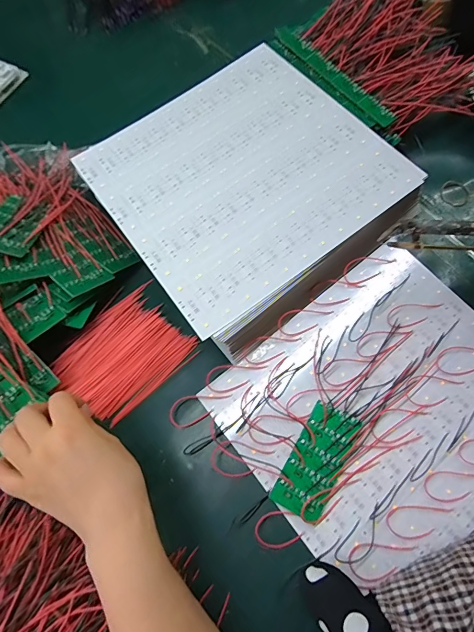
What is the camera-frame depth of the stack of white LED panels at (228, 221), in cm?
43.2
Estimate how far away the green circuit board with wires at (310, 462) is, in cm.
34.9
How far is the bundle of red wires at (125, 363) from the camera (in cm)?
40.2
